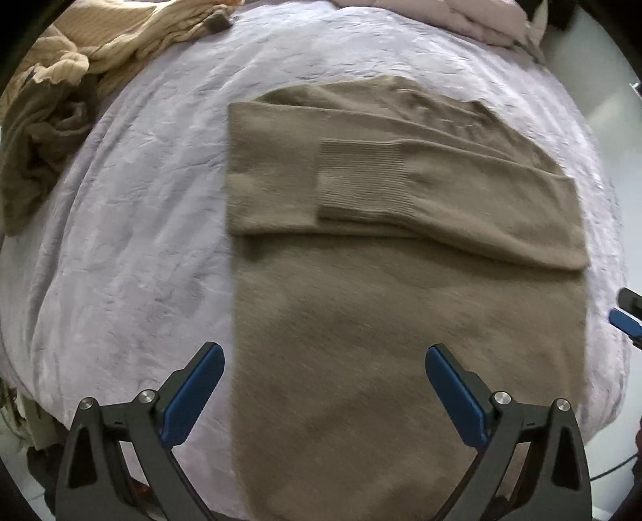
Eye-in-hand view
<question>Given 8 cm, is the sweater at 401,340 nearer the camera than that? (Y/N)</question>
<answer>N.</answer>
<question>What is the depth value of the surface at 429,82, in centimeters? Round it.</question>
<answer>The surface at 429,82 sits about 23 cm away.</answer>
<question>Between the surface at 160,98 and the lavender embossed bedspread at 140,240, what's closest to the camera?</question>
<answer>The lavender embossed bedspread at 140,240.</answer>
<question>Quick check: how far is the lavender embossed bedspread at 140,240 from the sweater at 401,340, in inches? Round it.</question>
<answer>About 10 in apart.</answer>
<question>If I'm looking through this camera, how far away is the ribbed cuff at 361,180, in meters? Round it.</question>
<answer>Somewhere near 0.18 m.</answer>
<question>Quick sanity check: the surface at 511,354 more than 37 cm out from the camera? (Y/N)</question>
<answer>N.</answer>
